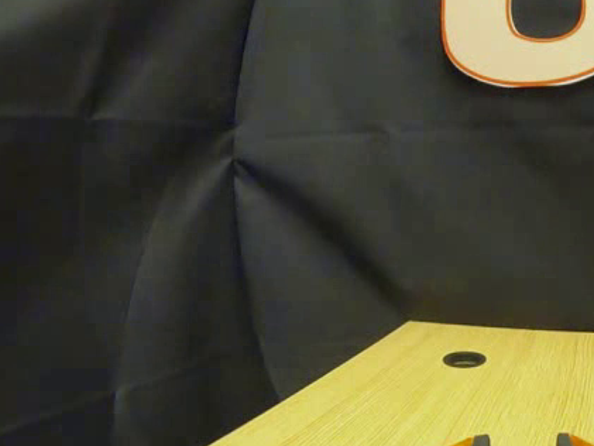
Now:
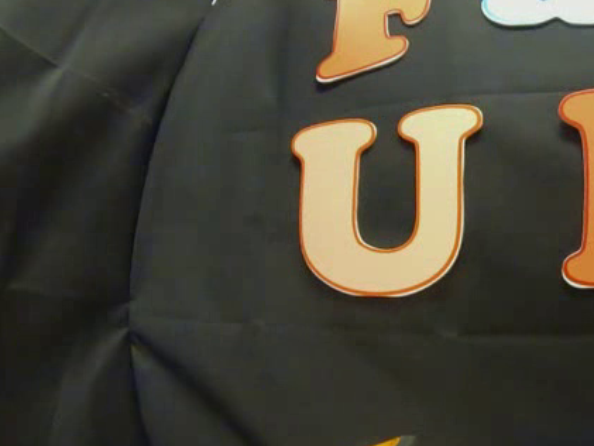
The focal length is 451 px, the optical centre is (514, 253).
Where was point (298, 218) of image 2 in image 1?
[440, 18]
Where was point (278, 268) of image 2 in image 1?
[413, 74]
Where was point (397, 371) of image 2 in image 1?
[559, 175]
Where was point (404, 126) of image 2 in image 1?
out of view
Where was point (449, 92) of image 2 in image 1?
out of view
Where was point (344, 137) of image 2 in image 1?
out of view
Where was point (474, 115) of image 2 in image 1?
out of view
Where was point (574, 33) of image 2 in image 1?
out of view
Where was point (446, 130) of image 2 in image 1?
out of view
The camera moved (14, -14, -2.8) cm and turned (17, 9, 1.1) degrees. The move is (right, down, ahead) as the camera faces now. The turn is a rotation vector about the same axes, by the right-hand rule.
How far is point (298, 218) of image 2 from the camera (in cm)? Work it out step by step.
Match in image 1: (440, 18)
Lens distortion: too large to triangulate
Depth: about 67.4 cm
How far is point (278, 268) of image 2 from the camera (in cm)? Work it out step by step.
Match in image 1: (413, 74)
Lens distortion: too large to triangulate
Depth: about 65.8 cm
